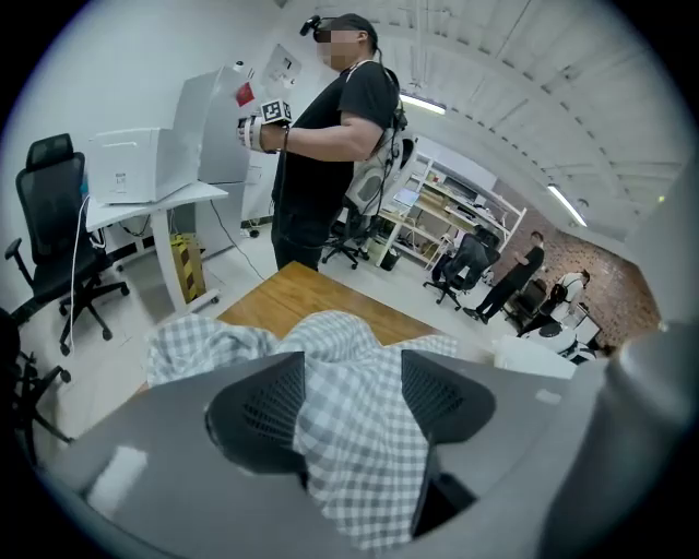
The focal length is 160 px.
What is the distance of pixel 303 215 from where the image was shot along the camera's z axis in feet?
1.955

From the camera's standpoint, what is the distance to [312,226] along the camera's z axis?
0.622 m

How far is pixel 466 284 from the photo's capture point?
1.863 metres

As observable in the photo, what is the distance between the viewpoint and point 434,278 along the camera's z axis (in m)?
2.615

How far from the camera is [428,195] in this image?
2.646 meters

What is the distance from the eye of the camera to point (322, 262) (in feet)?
6.198

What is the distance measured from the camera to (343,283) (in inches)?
67.97
